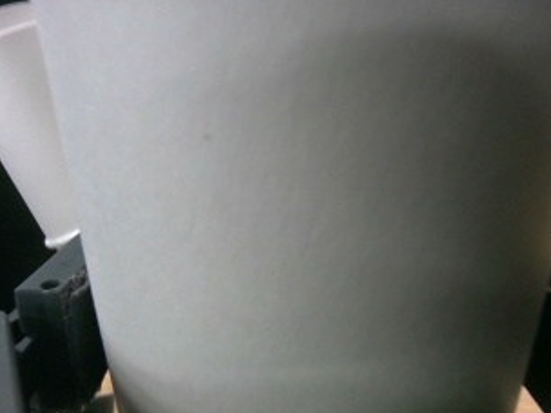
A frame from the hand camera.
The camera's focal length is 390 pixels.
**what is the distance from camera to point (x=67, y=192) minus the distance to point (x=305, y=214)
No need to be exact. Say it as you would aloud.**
Sixteen centimetres.

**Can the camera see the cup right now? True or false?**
True.

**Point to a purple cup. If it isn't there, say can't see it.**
can't see it

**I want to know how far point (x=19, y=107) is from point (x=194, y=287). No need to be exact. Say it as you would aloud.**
Nineteen centimetres.

